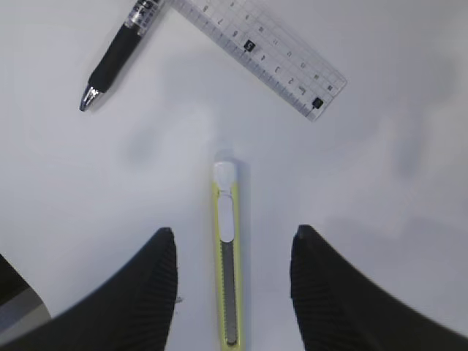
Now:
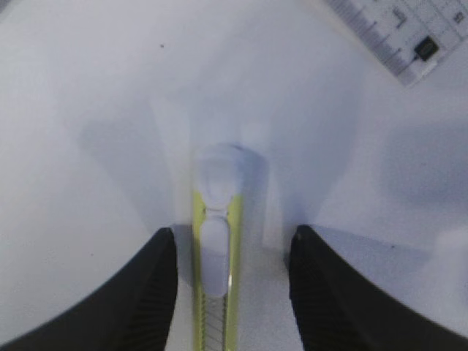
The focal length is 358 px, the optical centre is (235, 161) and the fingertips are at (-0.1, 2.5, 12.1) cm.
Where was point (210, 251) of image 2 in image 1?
[223, 214]
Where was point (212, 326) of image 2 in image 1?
[226, 263]
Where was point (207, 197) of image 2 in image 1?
[219, 184]
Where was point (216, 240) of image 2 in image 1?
[226, 208]
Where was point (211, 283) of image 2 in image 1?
[225, 233]
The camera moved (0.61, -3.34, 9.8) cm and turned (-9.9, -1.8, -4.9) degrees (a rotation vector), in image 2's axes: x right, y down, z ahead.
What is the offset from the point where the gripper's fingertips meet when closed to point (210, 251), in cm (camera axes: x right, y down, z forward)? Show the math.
Match in image 1: (223, 214)
Lens distortion: small
Without the rotation = (223, 214) rotated by (9.9, 1.8, 4.9) degrees = (233, 151)
Disparity in y = 151 - 251 = -100 px
Pixels from centre = 151 - 161 = -10 px
Depth = (focal length * move down - pixels from centre * move ahead) / disparity = (358 * (-3.34) - (-10) * 9.8) / (-100) = (-1195.72 - (-98)) / (-100) = -1097.72 / (-100) = 11.0 cm
Right of the camera = (x - centre x) * depth / focal length = (210 - 235) * 11.0 / 358 = -0.8 cm
Down from the camera = (y - centre y) * depth / focal length = (251 - 161) * 11.0 / 358 = 2.8 cm
Offset = (right, down, depth) - fingertips = (-0.8, 2.8, 11.0) - (-0.1, 2.5, 12.1) = (-0.7, 0.3, -1.1) cm
Would closing now pinch that exact spot? yes
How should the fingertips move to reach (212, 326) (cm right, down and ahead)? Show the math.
Match in image 1: (226, 263)
Lens distortion: small
Without the rotation = (226, 263) rotated by (9.9, 1.8, 4.9) degrees = (232, 198)
Disparity in y = 198 - 326 = -128 px
Pixels from centre = 198 - 161 = 37 px
Depth = (focal length * move down - pixels from centre * move ahead) / disparity = (358 * (-3.34) - 37 * 9.8) / (-128) = (-1195.72 - 362.6) / (-128) = -1558.32 / (-128) = 12.2 cm
Right of the camera = (x - centre x) * depth / focal length = (212 - 235) * 12.2 / 358 = -0.8 cm
Down from the camera = (y - centre y) * depth / focal length = (326 - 161) * 12.2 / 358 = 5.6 cm
Offset = (right, down, depth) - fingertips = (-0.8, 5.6, 12.2) - (-0.1, 2.5, 12.1) = (-0.7, 3.1, 0.1) cm
Would closing now pinch that exact spot? no
